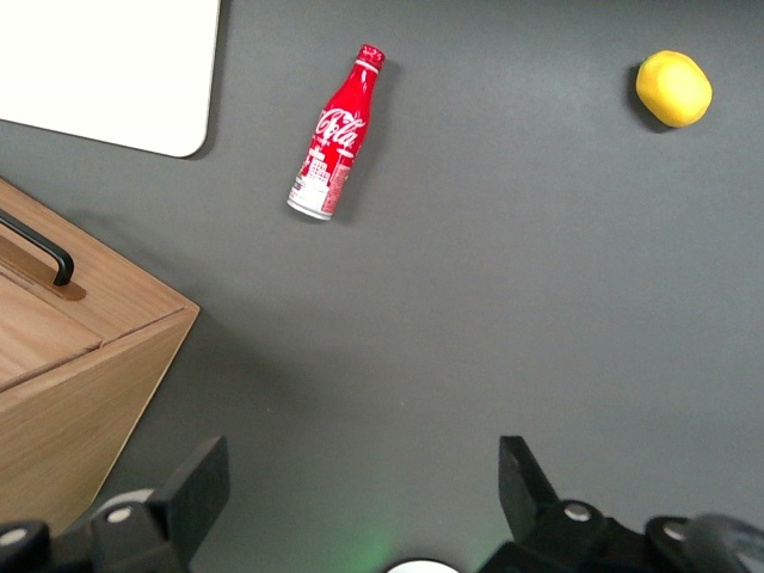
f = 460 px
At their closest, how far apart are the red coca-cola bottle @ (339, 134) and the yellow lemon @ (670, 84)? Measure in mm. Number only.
256
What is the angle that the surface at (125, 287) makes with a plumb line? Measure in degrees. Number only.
2
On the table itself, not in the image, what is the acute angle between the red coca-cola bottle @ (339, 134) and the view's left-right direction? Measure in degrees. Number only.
65
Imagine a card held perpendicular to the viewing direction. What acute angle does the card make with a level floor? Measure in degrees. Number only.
14
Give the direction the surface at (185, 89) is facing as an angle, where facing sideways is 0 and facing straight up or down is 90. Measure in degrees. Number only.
89
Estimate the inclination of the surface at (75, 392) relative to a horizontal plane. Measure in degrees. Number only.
89
